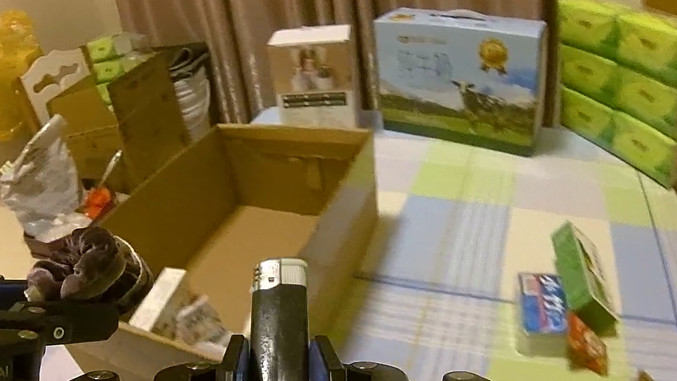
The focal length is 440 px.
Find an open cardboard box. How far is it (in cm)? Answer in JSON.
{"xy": [342, 210], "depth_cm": 40.5}
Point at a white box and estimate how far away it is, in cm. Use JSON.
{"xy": [315, 76], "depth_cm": 69.4}
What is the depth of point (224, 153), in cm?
59.1
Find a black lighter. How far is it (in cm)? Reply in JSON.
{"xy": [278, 352], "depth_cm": 13.5}
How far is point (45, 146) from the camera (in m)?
1.120
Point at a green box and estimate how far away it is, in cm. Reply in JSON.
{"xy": [582, 275], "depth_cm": 35.3}
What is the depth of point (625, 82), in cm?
50.3
